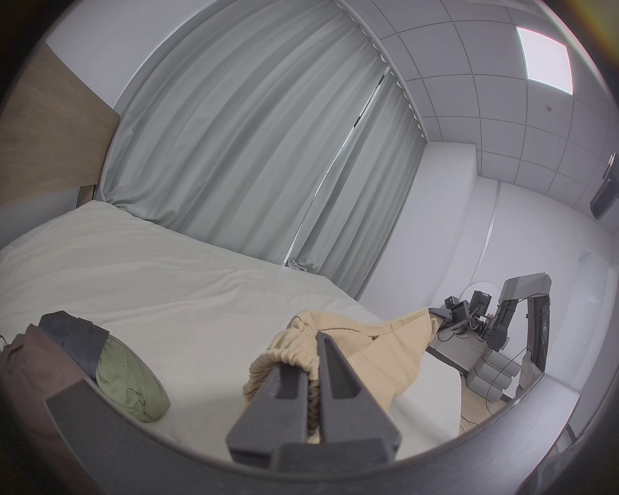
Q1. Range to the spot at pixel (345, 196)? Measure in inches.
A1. 58.1

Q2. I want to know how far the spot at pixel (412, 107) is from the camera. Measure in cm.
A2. 163.8

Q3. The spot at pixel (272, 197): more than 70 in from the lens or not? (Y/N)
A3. N

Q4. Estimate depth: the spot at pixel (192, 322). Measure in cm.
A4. 36.1

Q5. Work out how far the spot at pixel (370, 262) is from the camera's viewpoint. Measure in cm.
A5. 211.1

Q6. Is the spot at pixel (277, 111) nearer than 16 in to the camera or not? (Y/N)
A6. N

